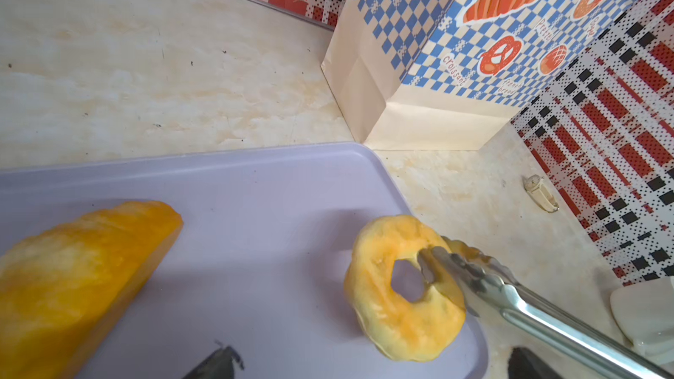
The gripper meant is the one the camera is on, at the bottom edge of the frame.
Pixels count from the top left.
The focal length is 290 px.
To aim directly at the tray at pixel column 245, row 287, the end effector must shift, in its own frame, down.
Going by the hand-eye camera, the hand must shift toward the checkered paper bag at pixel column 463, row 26 up.
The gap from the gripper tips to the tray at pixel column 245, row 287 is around 152 millimeters.
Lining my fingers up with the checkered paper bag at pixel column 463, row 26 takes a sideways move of 90 millimeters right.
